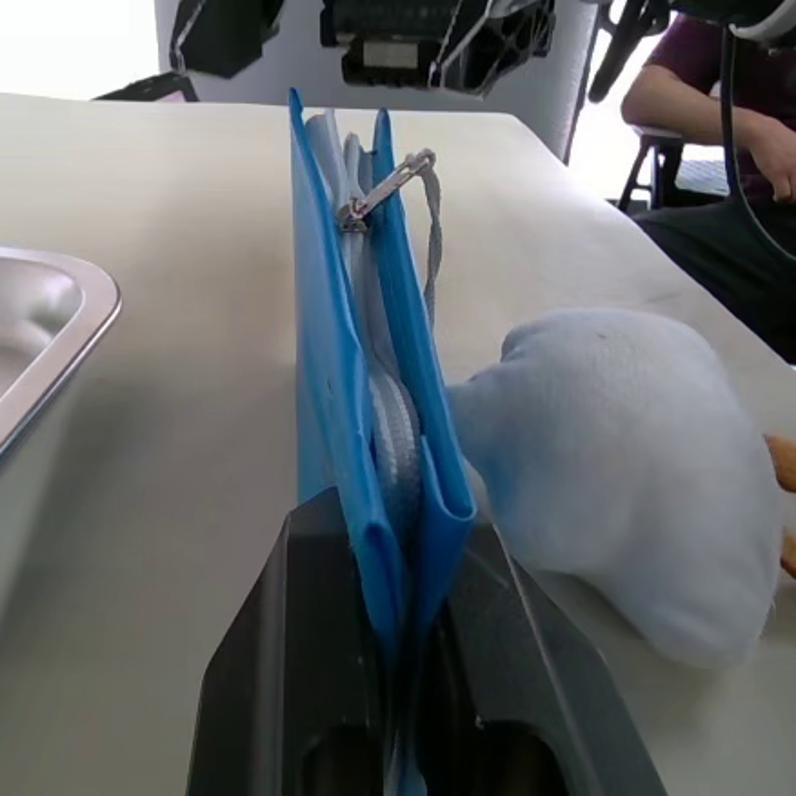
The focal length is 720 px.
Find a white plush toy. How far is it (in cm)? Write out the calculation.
Pixel: (620, 455)
Edge pixels: (533, 322), (739, 659)
Size in the image = sqrt((739 - 533)**2 + (659 - 322)**2) = 395 px
True size ~ 7.9 cm
Depth = focal length * true size / size in the image = 720 * 7.9 / 395 = 14.4 cm
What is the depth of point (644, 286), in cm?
31.1
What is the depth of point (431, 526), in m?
0.067
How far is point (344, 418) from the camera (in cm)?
7.5
